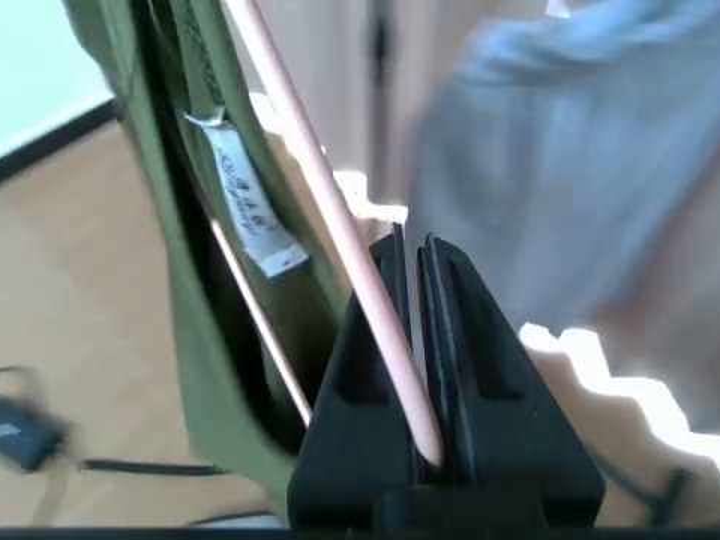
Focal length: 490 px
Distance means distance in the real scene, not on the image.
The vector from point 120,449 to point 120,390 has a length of 14.2 cm.
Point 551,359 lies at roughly 112.5 cm from the camera.
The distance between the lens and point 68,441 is 114.2 cm.
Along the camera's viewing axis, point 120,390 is 119.9 cm out.
